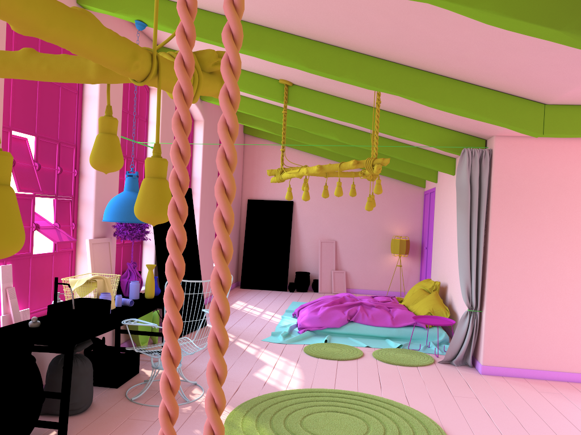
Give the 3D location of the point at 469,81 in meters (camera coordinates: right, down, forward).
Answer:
(1.60, -1.27, 4.51)

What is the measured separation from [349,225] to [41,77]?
11.1 metres

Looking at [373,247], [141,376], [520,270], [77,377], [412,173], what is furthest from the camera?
[373,247]

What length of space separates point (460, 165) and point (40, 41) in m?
4.87

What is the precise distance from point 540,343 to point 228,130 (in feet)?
22.0

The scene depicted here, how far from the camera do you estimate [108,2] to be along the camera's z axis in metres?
4.96

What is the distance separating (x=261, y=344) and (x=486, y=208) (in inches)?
139

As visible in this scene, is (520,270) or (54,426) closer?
(54,426)

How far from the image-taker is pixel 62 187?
5289 millimetres

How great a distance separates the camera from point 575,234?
6025 mm

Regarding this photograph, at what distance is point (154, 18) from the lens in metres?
1.28

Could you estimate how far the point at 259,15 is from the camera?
4.50m

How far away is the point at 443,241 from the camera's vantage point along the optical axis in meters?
9.19

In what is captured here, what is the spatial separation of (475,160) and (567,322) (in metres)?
2.23

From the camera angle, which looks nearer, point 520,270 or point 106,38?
point 106,38

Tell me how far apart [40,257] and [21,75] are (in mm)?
4007

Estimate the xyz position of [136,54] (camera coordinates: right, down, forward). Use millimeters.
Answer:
(-366, -403, 1197)

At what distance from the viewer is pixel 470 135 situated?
21.3ft

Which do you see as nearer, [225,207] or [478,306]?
[225,207]

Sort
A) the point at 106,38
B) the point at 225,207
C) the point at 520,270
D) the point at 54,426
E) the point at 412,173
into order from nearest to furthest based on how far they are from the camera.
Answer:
the point at 225,207 < the point at 106,38 < the point at 54,426 < the point at 520,270 < the point at 412,173

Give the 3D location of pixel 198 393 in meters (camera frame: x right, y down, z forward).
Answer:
(-0.93, 1.72, 5.05)

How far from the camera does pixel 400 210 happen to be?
1219 cm

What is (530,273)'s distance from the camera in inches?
240
